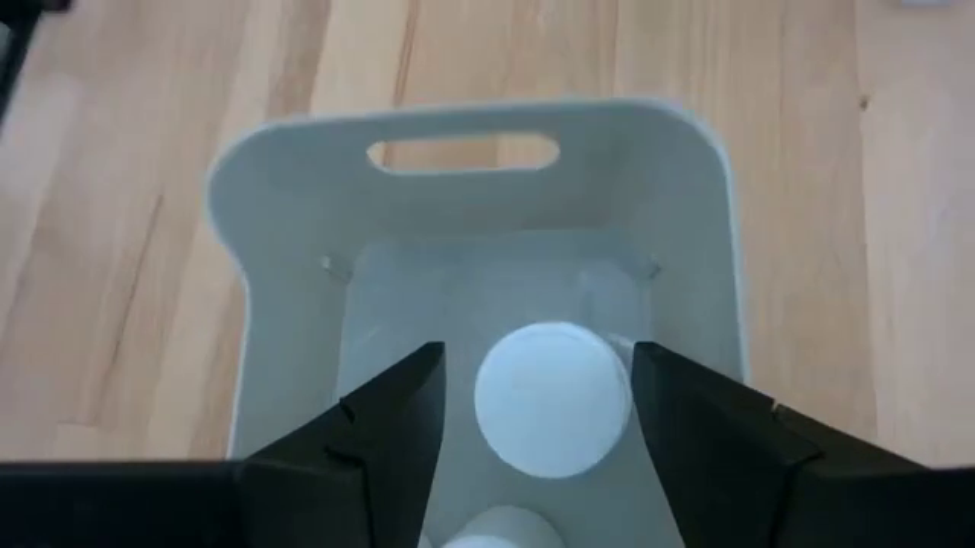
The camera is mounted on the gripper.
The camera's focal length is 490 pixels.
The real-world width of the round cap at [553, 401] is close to 3.3cm.
